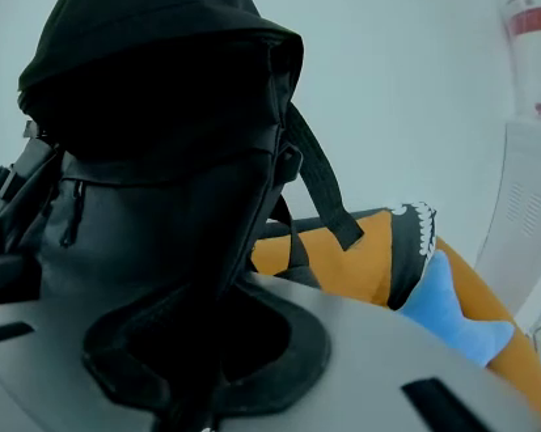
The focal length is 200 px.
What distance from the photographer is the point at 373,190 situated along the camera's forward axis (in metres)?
0.514

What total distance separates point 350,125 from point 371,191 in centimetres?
18.0

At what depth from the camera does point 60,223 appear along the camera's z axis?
123 millimetres

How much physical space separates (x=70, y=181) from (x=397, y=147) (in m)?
0.629

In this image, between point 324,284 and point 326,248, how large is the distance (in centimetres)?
7.4

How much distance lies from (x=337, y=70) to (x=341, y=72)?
1.1 centimetres

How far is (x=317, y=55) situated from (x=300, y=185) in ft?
1.011

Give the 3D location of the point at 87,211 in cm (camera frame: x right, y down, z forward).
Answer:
(-15.9, 0.4, 12.8)

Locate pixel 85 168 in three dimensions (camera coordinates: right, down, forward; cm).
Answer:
(-16.8, -3.8, 12.7)

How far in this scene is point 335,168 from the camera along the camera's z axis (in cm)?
48.8

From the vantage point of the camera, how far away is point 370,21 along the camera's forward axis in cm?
32.0

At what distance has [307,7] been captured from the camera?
0.995 feet

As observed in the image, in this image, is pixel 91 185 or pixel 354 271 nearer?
pixel 91 185

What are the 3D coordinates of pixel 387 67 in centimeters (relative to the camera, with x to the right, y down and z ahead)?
(29.6, -32.0, 37.3)

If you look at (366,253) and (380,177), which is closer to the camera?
(366,253)

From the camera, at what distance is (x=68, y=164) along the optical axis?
131 millimetres

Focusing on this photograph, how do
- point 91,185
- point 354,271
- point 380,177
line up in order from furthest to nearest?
point 380,177, point 354,271, point 91,185

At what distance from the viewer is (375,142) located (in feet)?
1.500

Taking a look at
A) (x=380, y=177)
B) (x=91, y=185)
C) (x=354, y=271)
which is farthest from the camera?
(x=380, y=177)

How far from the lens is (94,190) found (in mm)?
129

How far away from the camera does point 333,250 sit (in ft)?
1.408

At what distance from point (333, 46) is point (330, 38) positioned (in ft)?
0.062
